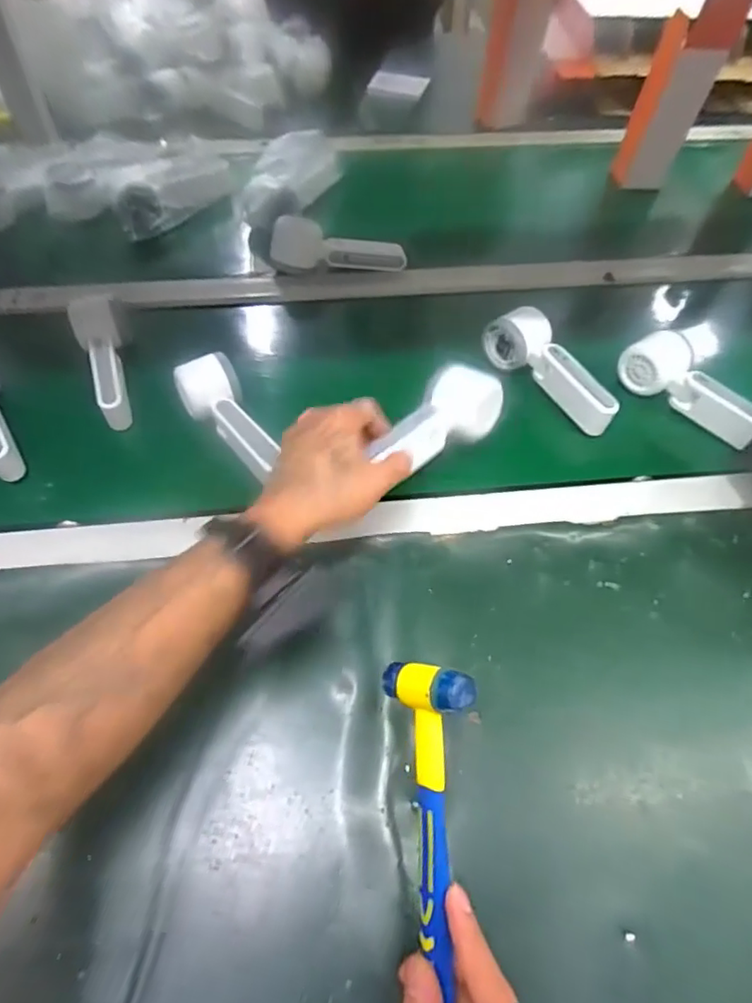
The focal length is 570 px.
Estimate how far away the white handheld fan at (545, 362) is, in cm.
59.9
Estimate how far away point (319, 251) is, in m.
0.671
